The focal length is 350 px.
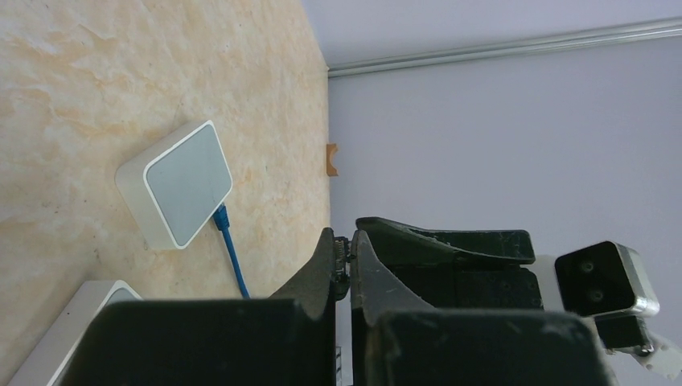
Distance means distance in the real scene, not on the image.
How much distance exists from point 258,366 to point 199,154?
0.280 meters

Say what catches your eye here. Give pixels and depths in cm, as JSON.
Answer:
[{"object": "small black plug", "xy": [347, 257], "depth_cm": 11.0}]

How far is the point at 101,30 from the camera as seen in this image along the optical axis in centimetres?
22.3

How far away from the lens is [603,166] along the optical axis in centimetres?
79.1

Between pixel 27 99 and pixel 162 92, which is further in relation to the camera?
pixel 162 92

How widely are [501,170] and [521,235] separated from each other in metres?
0.671

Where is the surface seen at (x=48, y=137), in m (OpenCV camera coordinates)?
(-0.160, -0.030, 0.185)

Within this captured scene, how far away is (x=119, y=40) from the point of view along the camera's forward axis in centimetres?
23.7

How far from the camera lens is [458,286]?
219 millimetres

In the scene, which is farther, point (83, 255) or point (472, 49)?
point (472, 49)

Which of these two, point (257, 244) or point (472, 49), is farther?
point (472, 49)

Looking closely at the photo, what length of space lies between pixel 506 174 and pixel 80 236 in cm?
83.0

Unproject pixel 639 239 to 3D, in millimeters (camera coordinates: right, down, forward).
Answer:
(633, 100, 742)

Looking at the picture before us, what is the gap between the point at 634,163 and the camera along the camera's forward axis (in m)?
0.780

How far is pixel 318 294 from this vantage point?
0.262 feet

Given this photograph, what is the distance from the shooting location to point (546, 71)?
0.870m

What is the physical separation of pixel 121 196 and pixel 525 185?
819 mm

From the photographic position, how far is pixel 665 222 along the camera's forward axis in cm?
74.0
